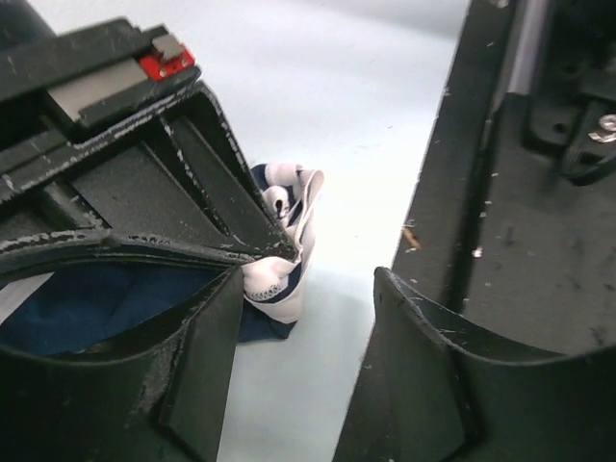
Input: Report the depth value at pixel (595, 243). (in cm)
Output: 17.8 centimetres.
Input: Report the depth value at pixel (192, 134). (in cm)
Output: 14.0 centimetres.
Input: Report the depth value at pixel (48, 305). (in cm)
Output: 15.1 centimetres.
